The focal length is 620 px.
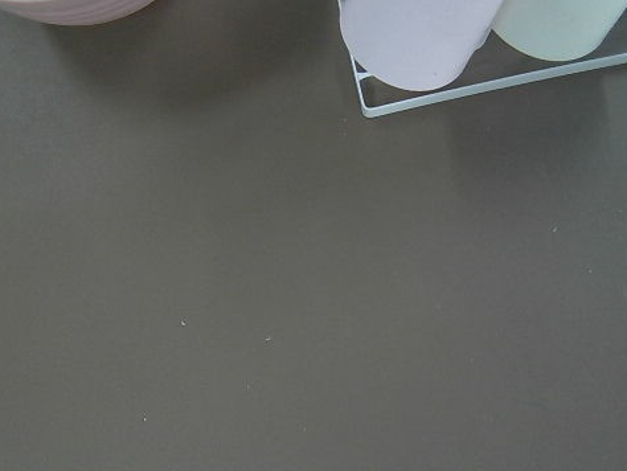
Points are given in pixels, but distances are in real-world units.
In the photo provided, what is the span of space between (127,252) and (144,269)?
0.056 ft

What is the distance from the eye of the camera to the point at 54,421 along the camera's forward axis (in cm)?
40.0

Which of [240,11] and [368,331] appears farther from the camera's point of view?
[240,11]

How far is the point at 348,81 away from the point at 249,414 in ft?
0.76

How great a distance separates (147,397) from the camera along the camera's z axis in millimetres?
398

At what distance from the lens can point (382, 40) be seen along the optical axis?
0.30 meters

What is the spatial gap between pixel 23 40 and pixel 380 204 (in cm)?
28.6

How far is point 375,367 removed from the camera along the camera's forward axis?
39.0cm

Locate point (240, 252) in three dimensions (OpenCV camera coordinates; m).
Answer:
(-0.049, 0.011, 0.408)

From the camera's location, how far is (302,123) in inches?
16.49

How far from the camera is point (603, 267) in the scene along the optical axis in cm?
38.9

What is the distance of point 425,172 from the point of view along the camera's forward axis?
0.41 m

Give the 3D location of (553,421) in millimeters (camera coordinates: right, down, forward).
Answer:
(146, 113, 377)

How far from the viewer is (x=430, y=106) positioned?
0.41 meters

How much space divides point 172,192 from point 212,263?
5.7 cm

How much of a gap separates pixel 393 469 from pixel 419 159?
19.8 centimetres

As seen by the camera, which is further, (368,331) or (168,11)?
(168,11)

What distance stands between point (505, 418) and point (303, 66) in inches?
10.43

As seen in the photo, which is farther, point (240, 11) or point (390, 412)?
point (240, 11)

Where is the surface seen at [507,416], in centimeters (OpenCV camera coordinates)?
(11.9, 11.1, 37.9)

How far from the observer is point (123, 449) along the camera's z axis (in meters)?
0.39
